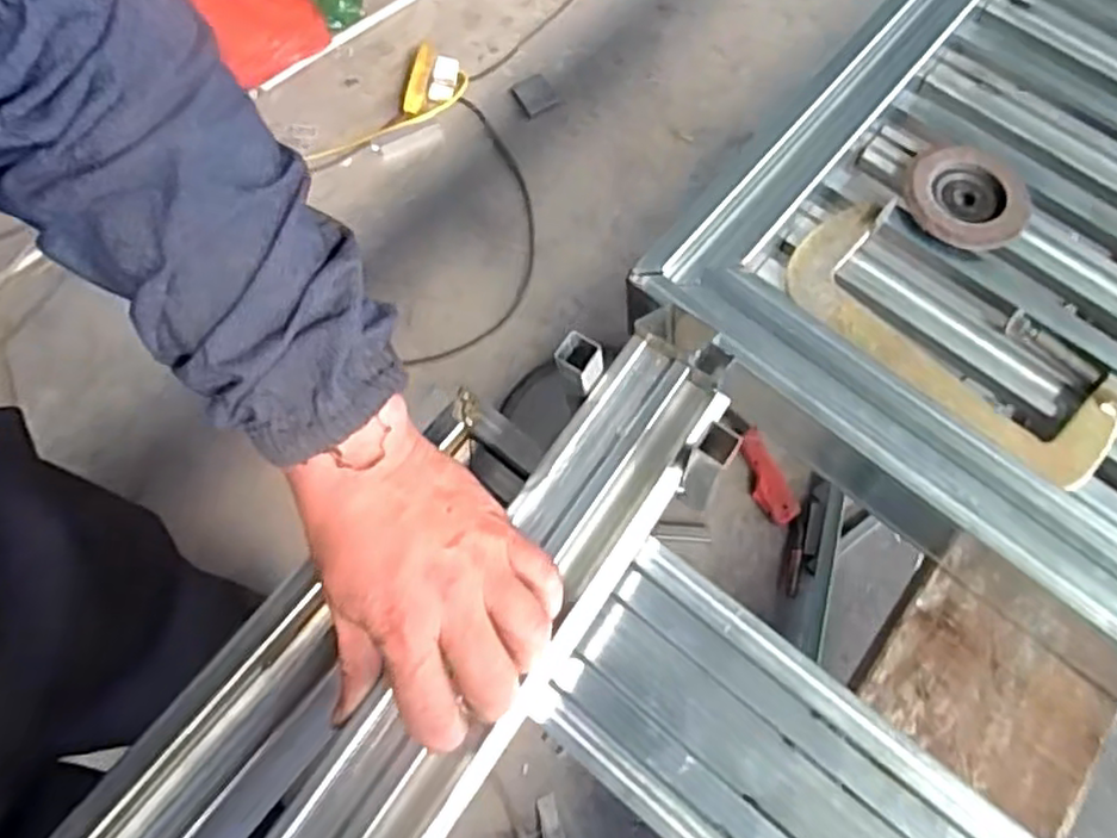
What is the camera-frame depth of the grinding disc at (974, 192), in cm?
63.1
